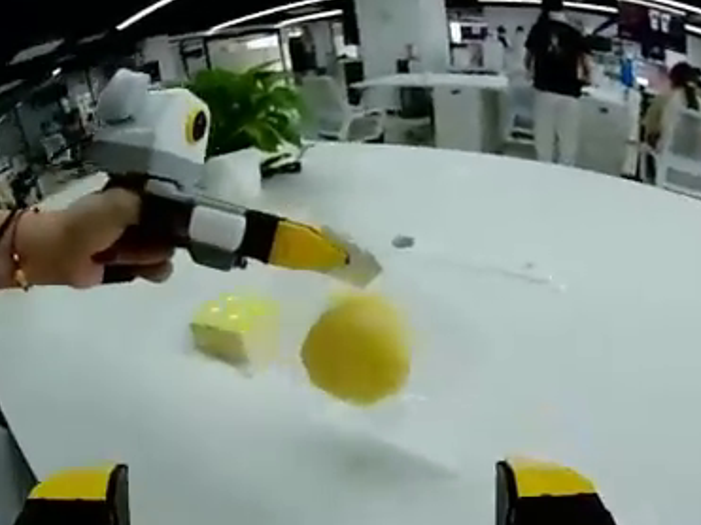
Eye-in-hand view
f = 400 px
If the only one of the yellow silicone block at (237, 327) and the potted plant left unmoved is the one nearest the lens, is the yellow silicone block at (237, 327) left unmoved?
A. no
B. yes
B.

If a visual-servo error is the yellow silicone block at (237, 327)'s pixel position minus the round yellow block at (358, 346)'s, does the x part of that error point left or right?
A. left
B. right
A.

If a robot sorting these two by position mixed up its rule and ordered them left-to-right instead of right-to-left, which comes first, the round yellow block at (358, 346) or the yellow silicone block at (237, 327)?
A. the round yellow block
B. the yellow silicone block
B.

